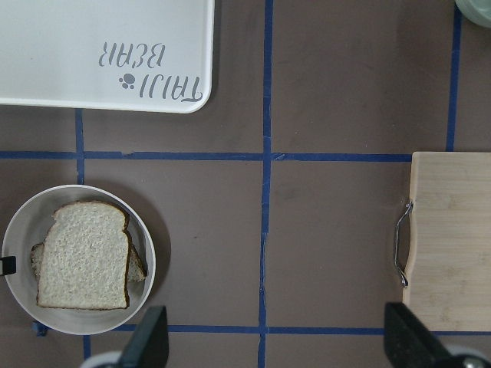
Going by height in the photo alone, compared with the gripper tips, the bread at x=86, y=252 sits higher.
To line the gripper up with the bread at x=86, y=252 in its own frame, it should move 21.3 cm to the left and 5.3 cm down.
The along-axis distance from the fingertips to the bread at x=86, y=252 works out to 27.7 cm.
